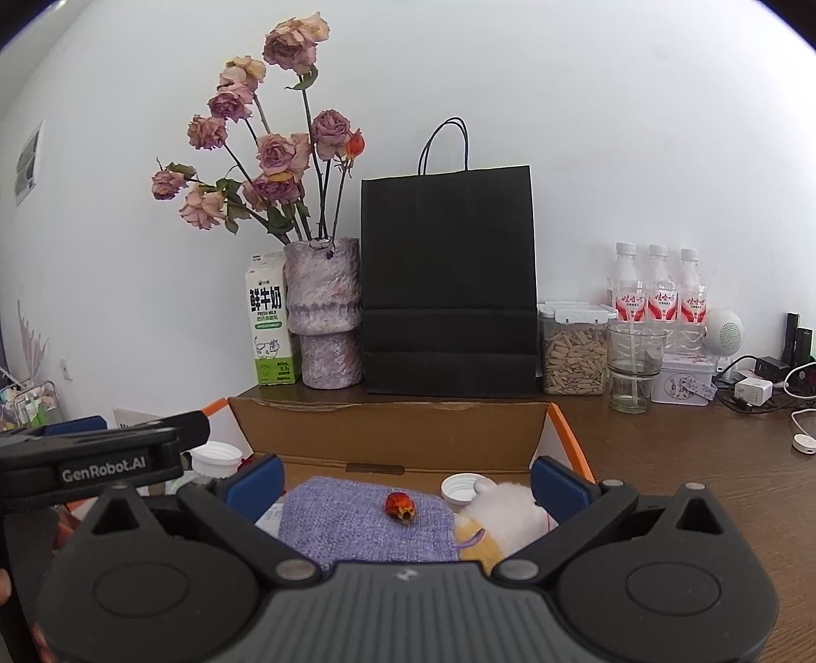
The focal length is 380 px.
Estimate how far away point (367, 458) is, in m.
0.362
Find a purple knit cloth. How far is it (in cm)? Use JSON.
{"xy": [356, 515], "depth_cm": 18.0}
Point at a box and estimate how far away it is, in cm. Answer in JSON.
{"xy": [387, 423], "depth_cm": 34.7}
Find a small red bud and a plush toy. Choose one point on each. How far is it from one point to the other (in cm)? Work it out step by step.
Small red bud: at (399, 506), depth ≈ 18.8 cm
Plush toy: at (504, 513), depth ≈ 20.6 cm
Difference in the image plane ≈ 6.2 cm
Depth difference = 20.6 − 18.8 = 1.8 cm
Distance = √(difference in the image plane² + depth difference²) = √(6.2² + 1.8²) = 6.5 cm
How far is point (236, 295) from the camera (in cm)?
74.2
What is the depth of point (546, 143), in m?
0.517
